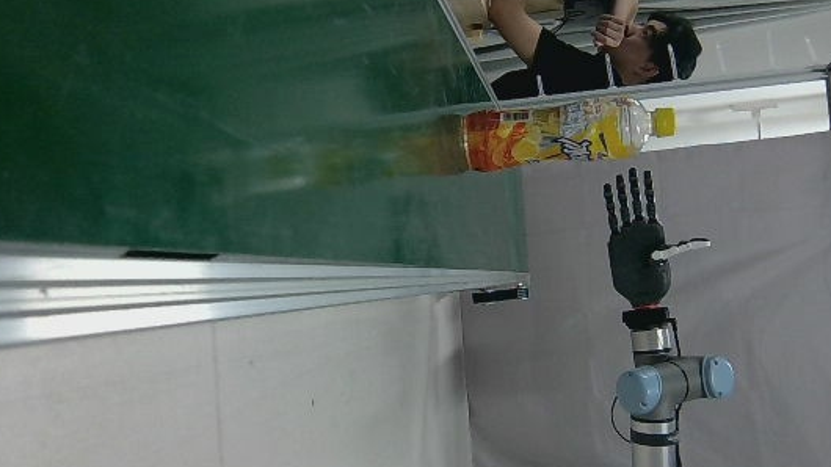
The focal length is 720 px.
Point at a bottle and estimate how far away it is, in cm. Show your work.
Position in the image: (526, 144)
Opposite edges: (567, 104), (572, 159)
Apparent span = √((572 - 567)² + (159 - 104)²) = 55 px
Physical span ≈ 5.9 cm
Distance from the camera = focal length × physical span / apparent span = 720 × 5.9 / 55 = 77.2 cm
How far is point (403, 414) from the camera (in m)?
1.178
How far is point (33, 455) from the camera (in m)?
0.407
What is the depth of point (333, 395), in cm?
87.6
